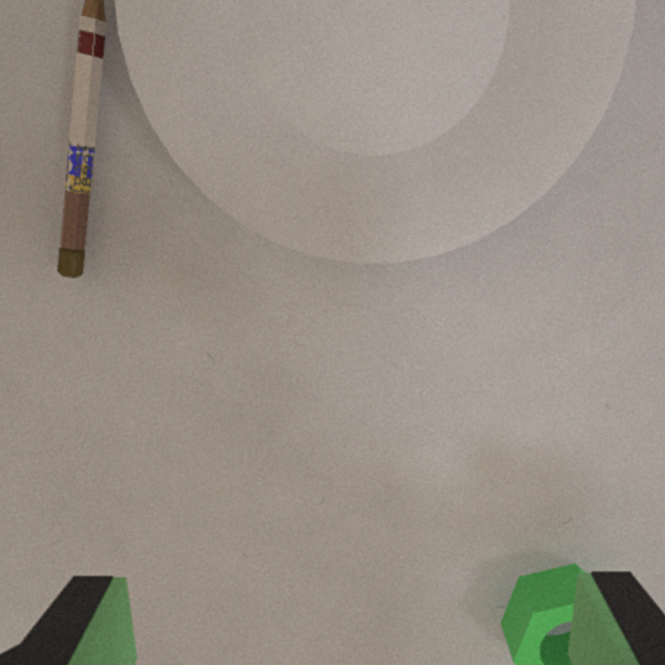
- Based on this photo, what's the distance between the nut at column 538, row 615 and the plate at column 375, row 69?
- About 192mm, straight-line.
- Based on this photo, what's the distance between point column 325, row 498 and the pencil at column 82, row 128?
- About 148mm, straight-line.
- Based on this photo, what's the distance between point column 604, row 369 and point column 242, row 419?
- About 128mm, straight-line.
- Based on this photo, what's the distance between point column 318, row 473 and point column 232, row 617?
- About 71mm, straight-line.
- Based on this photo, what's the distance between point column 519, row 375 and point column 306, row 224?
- About 91mm, straight-line.
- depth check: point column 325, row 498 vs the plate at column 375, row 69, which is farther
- Point column 325, row 498 is further.
